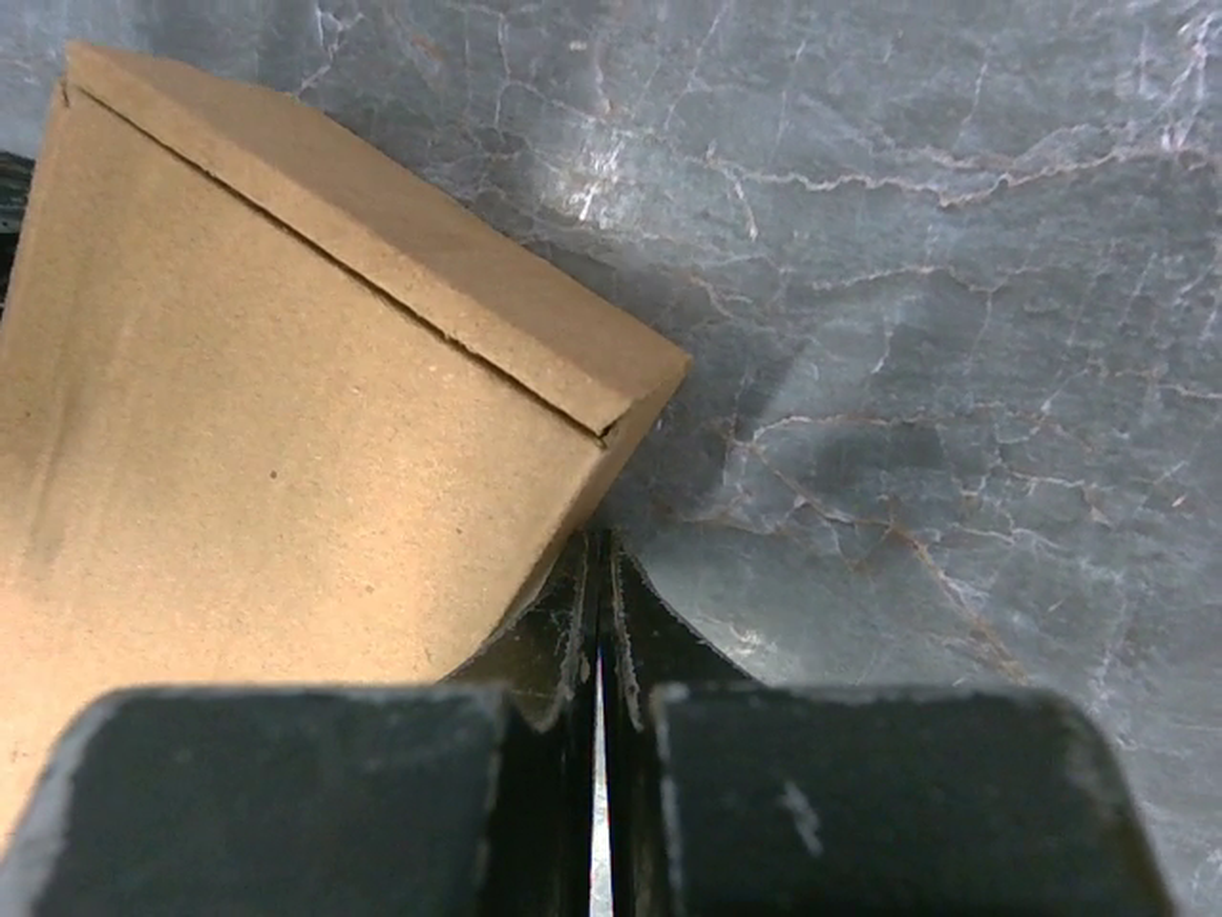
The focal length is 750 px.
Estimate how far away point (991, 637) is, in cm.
13.6
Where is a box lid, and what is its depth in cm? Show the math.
Location: (472, 285)
Opposite edges: (119, 52), (645, 397)
Apparent size = √((645 - 119)² + (397 - 52)²) = 629 px
Actual size ≈ 8.5 cm
Depth = focal length · actual size / apparent size = 750 · 8.5 / 629 = 10.1 cm
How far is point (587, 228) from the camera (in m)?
0.137
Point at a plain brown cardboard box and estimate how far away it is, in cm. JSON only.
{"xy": [312, 419], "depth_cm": 10.1}
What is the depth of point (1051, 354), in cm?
12.1
